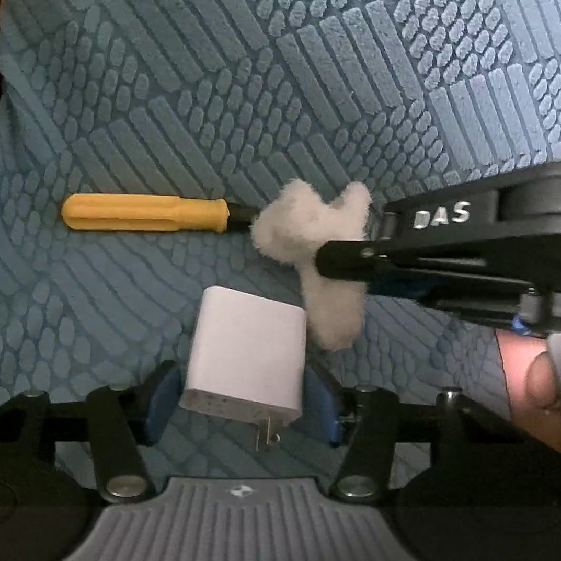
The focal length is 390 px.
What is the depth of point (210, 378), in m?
0.154
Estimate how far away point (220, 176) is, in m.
0.222
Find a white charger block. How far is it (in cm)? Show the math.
Position in the image: (248, 343)
Edge pixels: (237, 420), (262, 297)
Apparent size = sqrt((262 - 237)^2 + (420 - 297)^2) = 126 px
Real size: about 5.7 cm
Distance = focal length * real size / apparent size = 390 * 5.7 / 126 = 17.6 cm
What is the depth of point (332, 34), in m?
0.160
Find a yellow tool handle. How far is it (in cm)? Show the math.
Position in the image: (82, 210)
Edge pixels: (144, 231), (145, 195)
Apparent size = sqrt((145 - 144)^2 + (231 - 195)^2) = 36 px
Real size: about 2.0 cm
Distance = focal length * real size / apparent size = 390 * 2.0 / 36 = 21.7 cm
